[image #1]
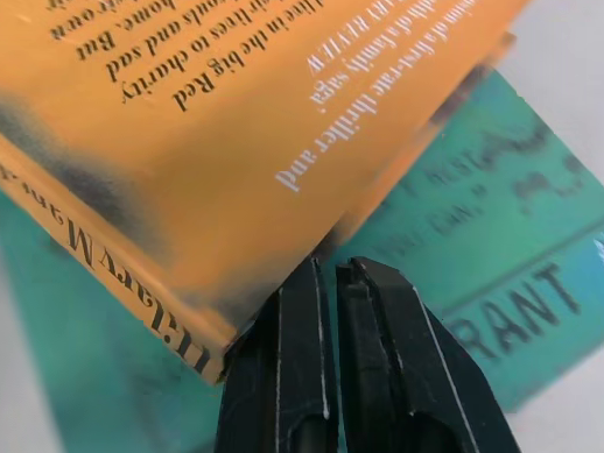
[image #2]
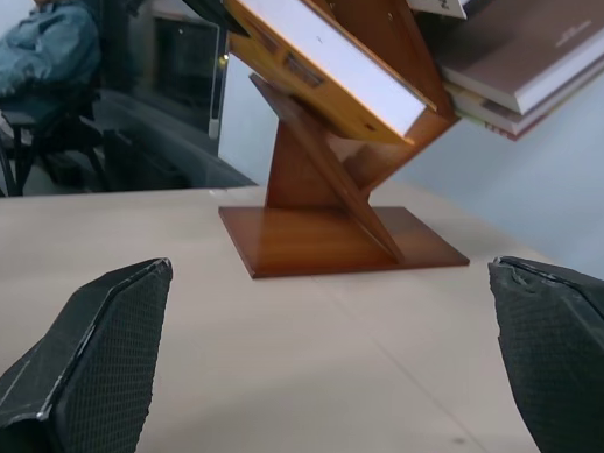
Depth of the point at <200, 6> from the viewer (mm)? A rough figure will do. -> 379 millimetres
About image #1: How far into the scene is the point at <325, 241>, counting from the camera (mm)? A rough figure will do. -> 97 millimetres
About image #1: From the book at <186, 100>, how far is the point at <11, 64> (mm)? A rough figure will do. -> 35 millimetres
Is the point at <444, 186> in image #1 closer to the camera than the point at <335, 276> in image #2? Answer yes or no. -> Yes
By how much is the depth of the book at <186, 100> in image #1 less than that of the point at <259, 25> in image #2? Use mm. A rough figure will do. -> 259 millimetres
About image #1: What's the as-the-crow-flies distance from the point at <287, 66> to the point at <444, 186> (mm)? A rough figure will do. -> 62 millimetres
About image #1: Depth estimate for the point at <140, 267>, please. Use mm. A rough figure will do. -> 74 millimetres
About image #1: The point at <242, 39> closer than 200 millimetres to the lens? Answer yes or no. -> Yes
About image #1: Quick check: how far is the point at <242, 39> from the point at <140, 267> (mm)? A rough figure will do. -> 58 millimetres
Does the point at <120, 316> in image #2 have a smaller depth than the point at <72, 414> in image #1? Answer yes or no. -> Yes
